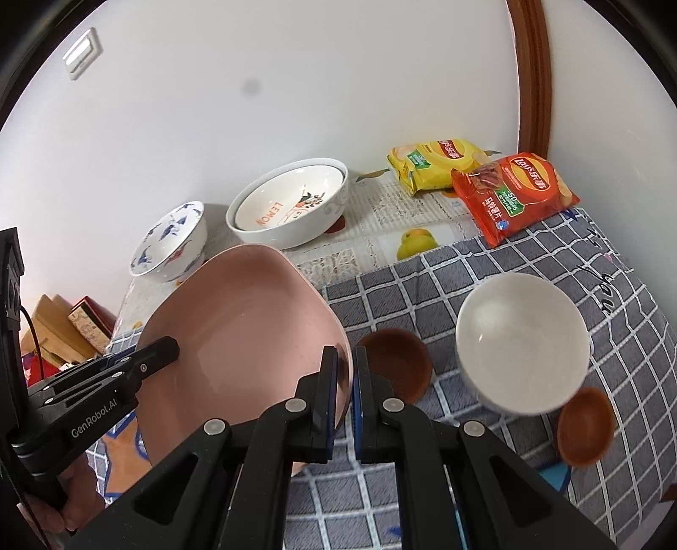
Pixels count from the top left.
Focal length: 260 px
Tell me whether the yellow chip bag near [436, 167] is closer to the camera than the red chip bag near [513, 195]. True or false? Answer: false
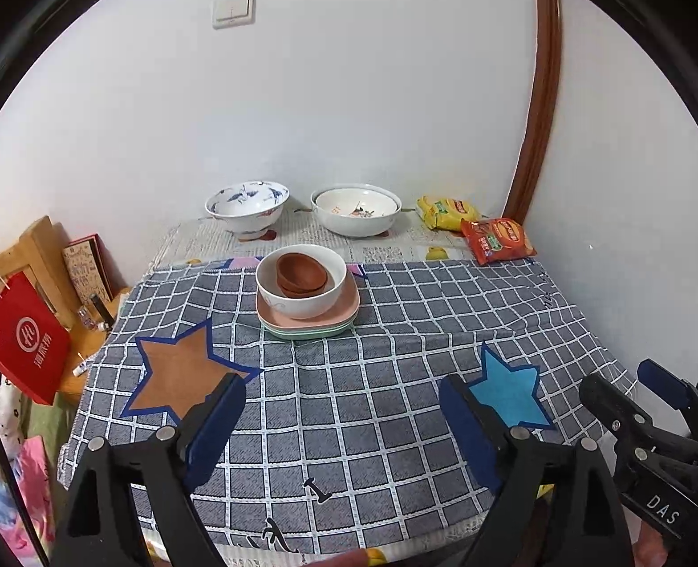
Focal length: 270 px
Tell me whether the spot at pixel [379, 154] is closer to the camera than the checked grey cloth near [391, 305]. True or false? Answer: false
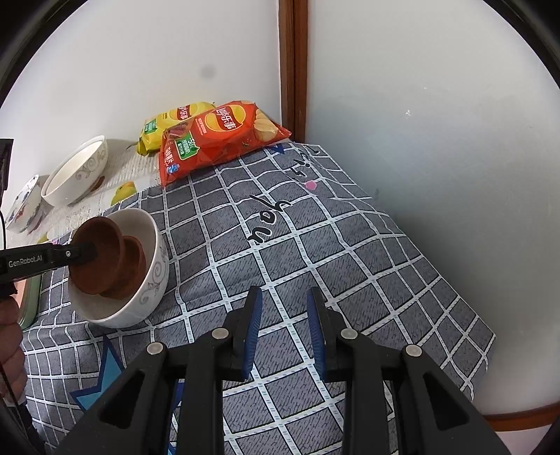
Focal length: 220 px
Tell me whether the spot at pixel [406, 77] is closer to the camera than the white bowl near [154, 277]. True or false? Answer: false
